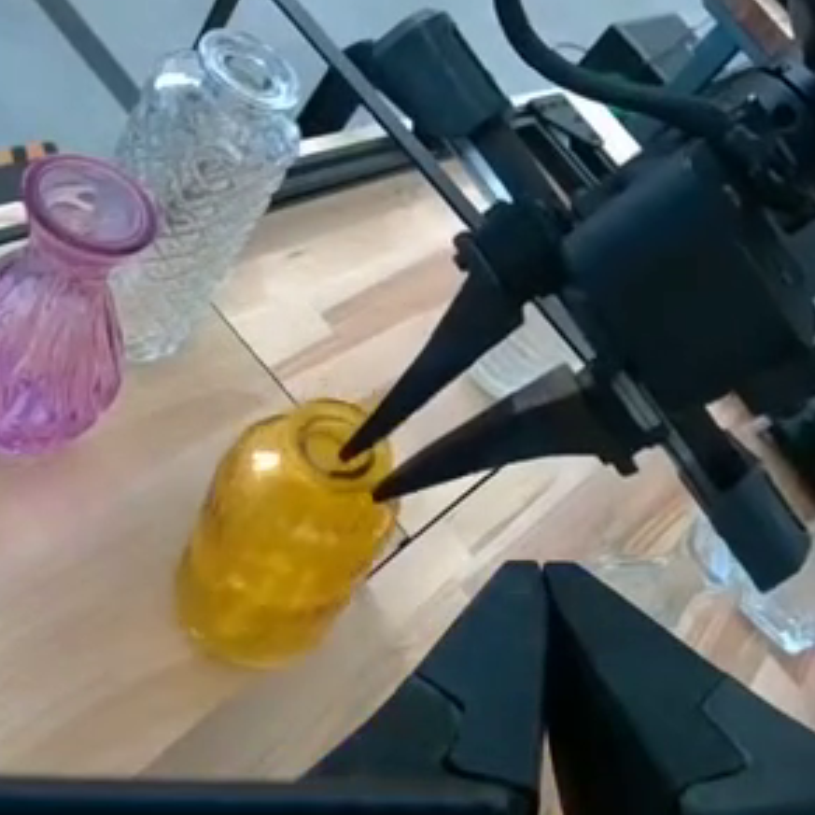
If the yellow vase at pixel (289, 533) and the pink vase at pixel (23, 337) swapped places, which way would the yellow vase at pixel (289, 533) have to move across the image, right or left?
left
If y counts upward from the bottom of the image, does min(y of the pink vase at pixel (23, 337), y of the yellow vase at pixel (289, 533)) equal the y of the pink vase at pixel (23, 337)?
no
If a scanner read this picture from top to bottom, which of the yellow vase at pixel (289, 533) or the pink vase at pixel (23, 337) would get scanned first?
the pink vase
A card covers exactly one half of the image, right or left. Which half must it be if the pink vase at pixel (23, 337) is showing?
right
